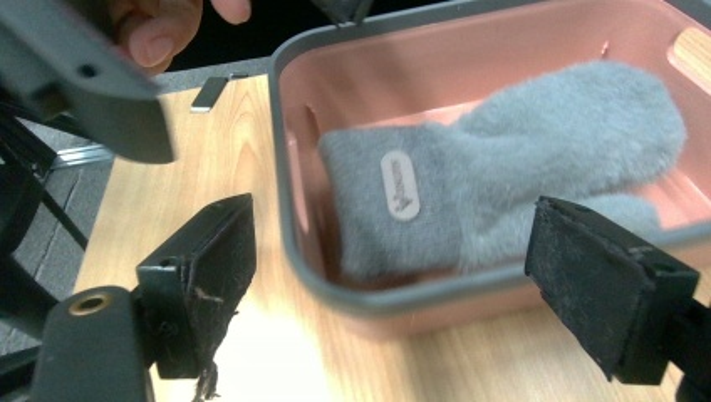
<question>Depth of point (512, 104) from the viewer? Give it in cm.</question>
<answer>21.1 cm.</answer>
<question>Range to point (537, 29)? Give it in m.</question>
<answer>0.272 m.</answer>
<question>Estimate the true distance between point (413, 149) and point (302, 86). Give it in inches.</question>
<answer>4.1 in.</answer>
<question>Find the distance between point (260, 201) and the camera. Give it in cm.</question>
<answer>27.5 cm.</answer>
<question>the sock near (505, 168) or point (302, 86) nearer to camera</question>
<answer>The sock near (505, 168).</answer>
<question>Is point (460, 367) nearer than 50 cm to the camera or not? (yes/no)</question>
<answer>Yes.</answer>
